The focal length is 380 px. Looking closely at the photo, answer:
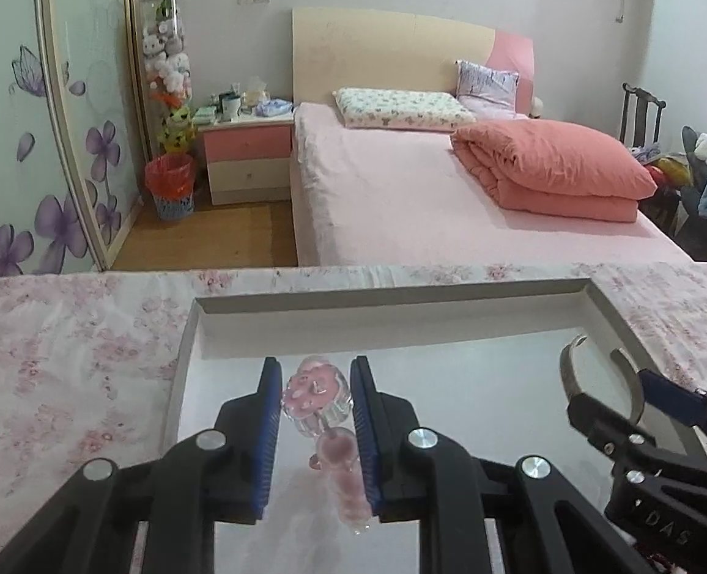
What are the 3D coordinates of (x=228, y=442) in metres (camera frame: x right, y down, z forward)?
(-0.026, 0.033, 0.072)

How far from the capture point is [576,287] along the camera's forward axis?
0.950ft

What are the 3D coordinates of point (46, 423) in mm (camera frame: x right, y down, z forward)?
(-198, 93, 173)

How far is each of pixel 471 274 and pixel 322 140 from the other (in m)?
1.281

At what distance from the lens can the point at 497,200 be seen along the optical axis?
114.2cm

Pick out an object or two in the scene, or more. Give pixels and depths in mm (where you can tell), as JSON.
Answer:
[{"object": "pink bead bracelet", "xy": [318, 398]}, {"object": "bangle", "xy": [572, 368]}, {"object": "grey tray", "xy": [380, 301], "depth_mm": 260}, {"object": "bed", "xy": [441, 197], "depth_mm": 1134}]

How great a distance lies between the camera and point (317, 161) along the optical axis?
128.5 centimetres

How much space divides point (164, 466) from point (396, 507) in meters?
0.046

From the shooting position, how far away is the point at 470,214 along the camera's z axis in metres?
1.074

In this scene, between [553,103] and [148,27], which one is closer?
[148,27]

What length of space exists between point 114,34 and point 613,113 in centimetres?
335.3

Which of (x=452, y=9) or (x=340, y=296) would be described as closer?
(x=340, y=296)

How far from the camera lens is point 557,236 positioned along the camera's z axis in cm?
103.0

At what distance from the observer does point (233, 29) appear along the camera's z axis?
156.6 cm

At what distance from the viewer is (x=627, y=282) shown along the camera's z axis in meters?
0.348

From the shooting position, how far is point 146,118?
1.696 m

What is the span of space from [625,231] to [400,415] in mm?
1452

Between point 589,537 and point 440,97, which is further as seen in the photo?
point 440,97
